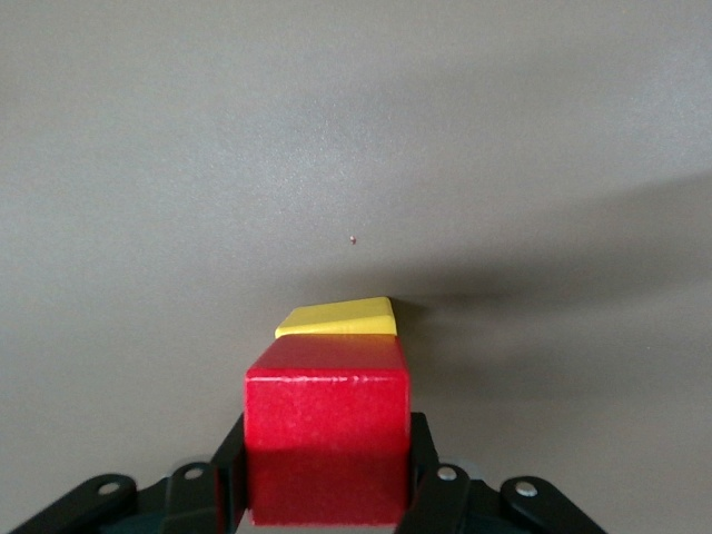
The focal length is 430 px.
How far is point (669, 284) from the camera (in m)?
0.213
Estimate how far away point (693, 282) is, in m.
0.212
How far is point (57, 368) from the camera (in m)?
0.228
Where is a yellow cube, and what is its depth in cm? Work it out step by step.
Pixel: (367, 316)
Opposite edges: (285, 318), (392, 315)
Size in the image = √((392 - 285)² + (318 - 315)²) = 107 px
True size ≈ 4.8 cm
Depth = focal length × true size / size in the image = 430 × 4.8 / 107 = 19.3 cm
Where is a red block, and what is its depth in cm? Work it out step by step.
Pixel: (327, 397)
Opposite edges: (245, 429), (408, 429)
Size in the image = 408 - 245 = 163 px
True size ≈ 4.8 cm
Depth = focal length × true size / size in the image = 430 × 4.8 / 163 = 12.7 cm
